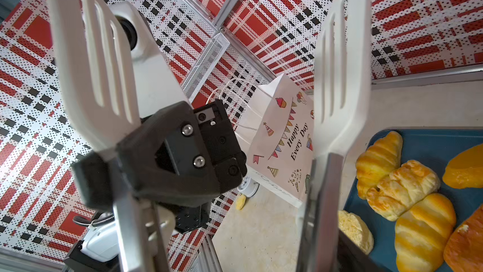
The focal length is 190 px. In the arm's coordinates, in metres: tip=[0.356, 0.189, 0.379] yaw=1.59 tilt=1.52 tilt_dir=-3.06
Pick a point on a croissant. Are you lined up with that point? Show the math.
Croissant: pixel (378, 160)
Spot straight below the gripper: (240, 239)
Gap right in the picture ~ 0.073 m
Gap up in the picture ~ 0.238 m
Picture right, in the arm's axes = (cos(yaw), sin(yaw)) = (cos(1.59), sin(1.59)) = (-0.019, 1.000)
Picture up, in the arm's axes = (-sin(yaw), cos(yaw)) = (-1.000, -0.019)
Move = gap right * picture right + gap up * picture up = 0.073 * (-0.019, 1.000) + 0.238 * (-1.000, -0.019) = (-0.239, 0.068) m
Goal = tip + move = (0.356, 0.189) + (-0.239, 0.068) = (0.117, 0.257) m
Length of the move = sqrt((-0.239)**2 + 0.068**2) = 0.248 m
Lined up (within 0.02 m)? 0.248 >= 0.02, so no
